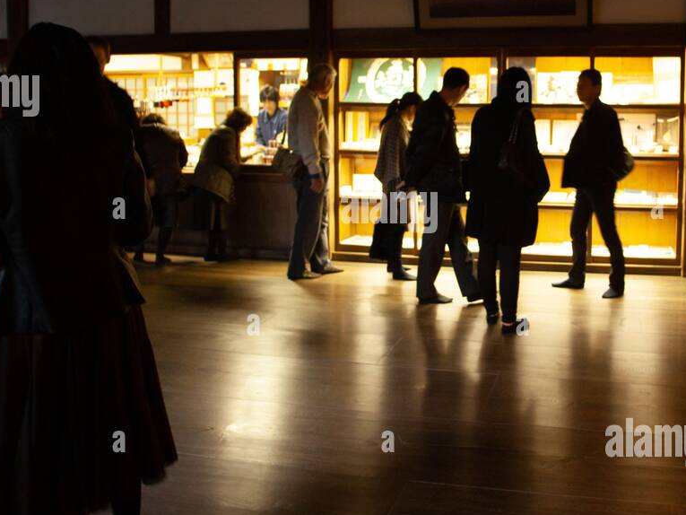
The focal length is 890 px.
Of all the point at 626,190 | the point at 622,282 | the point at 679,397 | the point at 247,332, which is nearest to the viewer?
the point at 679,397

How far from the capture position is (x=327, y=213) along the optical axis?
8962 millimetres

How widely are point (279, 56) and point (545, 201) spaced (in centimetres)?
306

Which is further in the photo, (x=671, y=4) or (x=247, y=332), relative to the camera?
(x=671, y=4)

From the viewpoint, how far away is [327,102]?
8.90m

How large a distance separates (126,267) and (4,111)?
21.1 inches

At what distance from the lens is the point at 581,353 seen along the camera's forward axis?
16.8ft

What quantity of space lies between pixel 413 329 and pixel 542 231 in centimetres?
353

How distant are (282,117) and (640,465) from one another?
6.55 meters

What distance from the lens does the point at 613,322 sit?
6005 mm

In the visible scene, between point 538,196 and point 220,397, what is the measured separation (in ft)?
7.95

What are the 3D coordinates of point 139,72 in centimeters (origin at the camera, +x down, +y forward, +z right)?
(-202, 985, -221)

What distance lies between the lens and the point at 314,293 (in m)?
7.13

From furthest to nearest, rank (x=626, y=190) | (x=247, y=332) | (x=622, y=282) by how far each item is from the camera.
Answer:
(x=626, y=190) > (x=622, y=282) > (x=247, y=332)

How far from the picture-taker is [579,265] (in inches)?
291

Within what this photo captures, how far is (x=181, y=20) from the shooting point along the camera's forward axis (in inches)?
371

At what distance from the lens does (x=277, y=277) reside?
8.03m

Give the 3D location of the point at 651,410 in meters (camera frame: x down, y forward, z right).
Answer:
(0.71, 4.06, 1.42)

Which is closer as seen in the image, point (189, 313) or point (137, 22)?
point (189, 313)

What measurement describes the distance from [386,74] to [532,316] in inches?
141

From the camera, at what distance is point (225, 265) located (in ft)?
28.8

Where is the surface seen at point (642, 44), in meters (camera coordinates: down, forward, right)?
(-1.95, 8.02, 2.74)

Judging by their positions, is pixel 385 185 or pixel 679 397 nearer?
pixel 679 397
